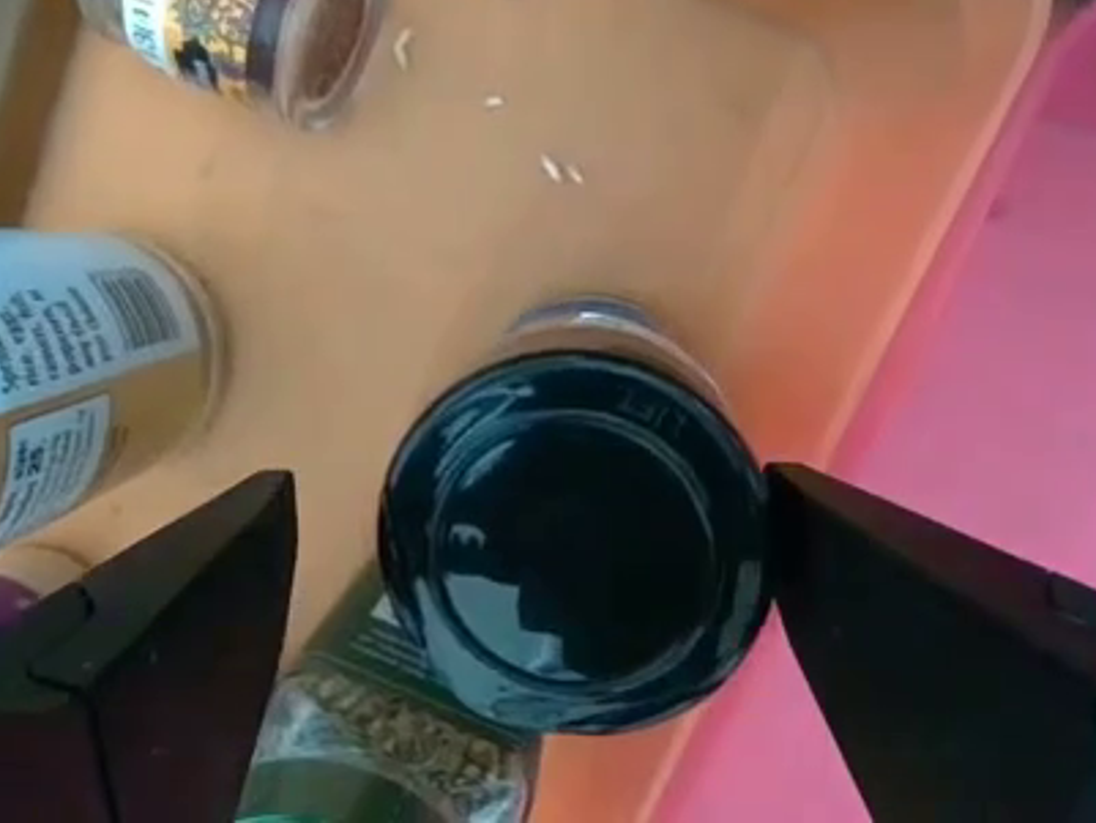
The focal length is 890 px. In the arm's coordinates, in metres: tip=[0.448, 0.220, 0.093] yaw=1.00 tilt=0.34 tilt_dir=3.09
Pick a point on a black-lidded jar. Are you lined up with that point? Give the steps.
Black-lidded jar: at (575, 485)
Where the gripper would land: (521, 494)
Gap right in the image ≈ 0.007 m
Gap up in the image ≈ 0.006 m
Image right, in the arm's axes = (cos(yaw), sin(yaw)) = (cos(1.00), sin(1.00)) = (0.540, 0.841)
Image up, in the arm's axes = (-sin(yaw), cos(yaw)) = (-0.841, 0.540)
Move = gap right · image right + gap up · image up = 0.007 · (0.540, 0.841) + 0.006 · (-0.841, 0.540) = (-0.001, 0.009) m
New position = tip + move = (0.448, 0.220) + (-0.001, 0.009) = (0.447, 0.229) m
Distance to move = √((-0.001)² + 0.009²) = 0.009 m
Lined up (within 0.02 m)? 0.009 < 0.02, so yes
